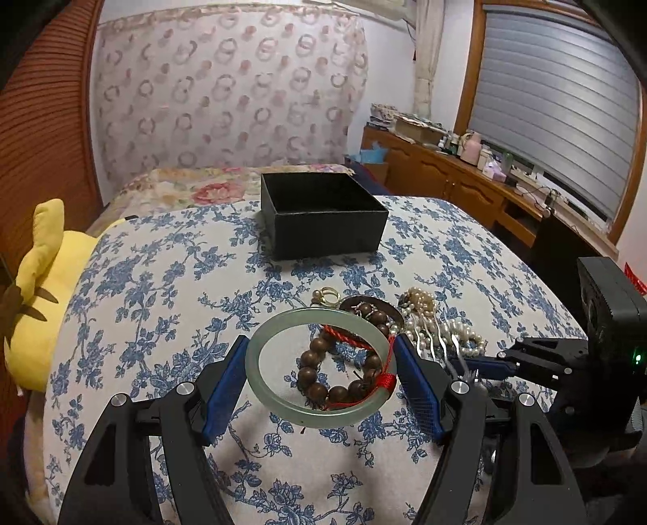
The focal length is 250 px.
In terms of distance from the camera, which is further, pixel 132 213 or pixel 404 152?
pixel 404 152

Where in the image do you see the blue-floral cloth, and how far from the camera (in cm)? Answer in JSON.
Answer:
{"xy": [162, 283], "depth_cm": 21.7}

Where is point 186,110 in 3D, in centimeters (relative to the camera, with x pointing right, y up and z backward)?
(-105.6, 127.3, -139.2)

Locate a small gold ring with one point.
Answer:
(326, 295)

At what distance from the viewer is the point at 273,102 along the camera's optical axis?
1.640 metres

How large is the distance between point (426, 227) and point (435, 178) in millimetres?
1377

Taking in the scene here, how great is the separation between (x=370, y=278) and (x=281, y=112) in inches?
79.47

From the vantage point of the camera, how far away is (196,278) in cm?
22.9

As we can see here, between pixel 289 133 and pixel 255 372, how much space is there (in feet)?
7.142

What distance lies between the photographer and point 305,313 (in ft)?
0.431

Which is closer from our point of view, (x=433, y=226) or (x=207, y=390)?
(x=207, y=390)

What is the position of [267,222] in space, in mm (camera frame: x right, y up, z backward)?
(-65, 61, -281)

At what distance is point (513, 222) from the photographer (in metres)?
1.032

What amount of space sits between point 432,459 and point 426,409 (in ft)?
0.346

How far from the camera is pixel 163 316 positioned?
18.8cm

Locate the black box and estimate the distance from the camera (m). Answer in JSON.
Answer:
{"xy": [324, 214], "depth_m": 0.243}

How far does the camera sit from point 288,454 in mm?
125

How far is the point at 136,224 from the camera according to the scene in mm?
291

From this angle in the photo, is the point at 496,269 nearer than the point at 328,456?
No

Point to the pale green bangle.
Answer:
(259, 364)

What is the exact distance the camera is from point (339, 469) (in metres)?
0.121
